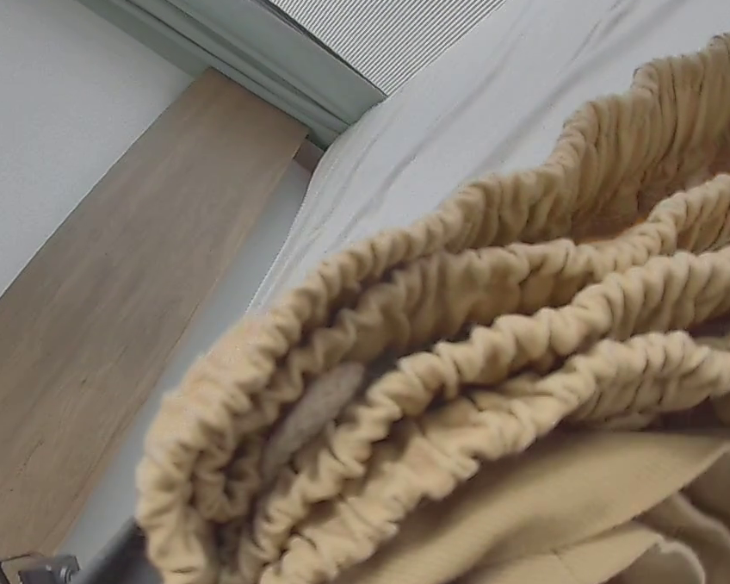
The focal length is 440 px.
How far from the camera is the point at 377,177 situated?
0.877 meters

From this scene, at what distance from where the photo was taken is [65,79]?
98.7cm

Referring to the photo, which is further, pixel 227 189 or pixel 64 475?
pixel 227 189

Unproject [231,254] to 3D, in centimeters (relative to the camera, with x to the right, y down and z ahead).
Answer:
(-33.9, -9.2, 109.8)

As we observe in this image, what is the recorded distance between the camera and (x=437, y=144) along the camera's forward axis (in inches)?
29.14

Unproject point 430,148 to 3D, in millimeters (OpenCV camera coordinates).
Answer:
(118, -241, 749)

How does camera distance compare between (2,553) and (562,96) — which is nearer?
(562,96)

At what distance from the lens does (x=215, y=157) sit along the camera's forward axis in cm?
115.1

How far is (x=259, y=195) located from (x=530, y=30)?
0.801 meters

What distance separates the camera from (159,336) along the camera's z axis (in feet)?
3.078

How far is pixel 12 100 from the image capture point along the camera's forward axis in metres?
0.875

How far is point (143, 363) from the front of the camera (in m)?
0.901

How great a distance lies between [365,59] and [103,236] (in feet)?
2.916

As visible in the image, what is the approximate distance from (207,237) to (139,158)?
28.3cm

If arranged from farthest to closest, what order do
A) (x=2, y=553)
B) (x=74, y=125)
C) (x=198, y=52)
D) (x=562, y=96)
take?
(x=198, y=52)
(x=74, y=125)
(x=2, y=553)
(x=562, y=96)

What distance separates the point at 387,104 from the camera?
1.152 m

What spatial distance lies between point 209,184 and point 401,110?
1.762 feet

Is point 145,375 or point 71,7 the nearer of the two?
point 145,375

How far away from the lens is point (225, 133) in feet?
3.907

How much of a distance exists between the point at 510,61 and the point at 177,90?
39.97 inches

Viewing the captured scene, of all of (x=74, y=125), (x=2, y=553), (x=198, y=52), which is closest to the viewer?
(x=2, y=553)

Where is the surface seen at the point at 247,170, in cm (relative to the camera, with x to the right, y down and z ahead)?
(-32.7, -34.1, 119.9)

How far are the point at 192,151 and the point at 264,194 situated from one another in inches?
9.36
